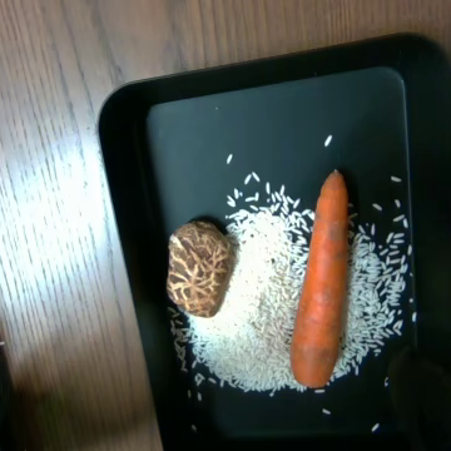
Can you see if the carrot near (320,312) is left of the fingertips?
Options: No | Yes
No
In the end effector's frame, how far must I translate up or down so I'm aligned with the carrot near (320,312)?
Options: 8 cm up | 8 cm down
8 cm down
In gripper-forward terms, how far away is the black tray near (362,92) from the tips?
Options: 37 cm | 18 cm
18 cm
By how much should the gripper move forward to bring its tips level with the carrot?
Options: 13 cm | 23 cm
13 cm
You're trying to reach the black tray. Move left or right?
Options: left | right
right
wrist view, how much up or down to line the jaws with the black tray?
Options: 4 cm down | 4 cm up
4 cm up
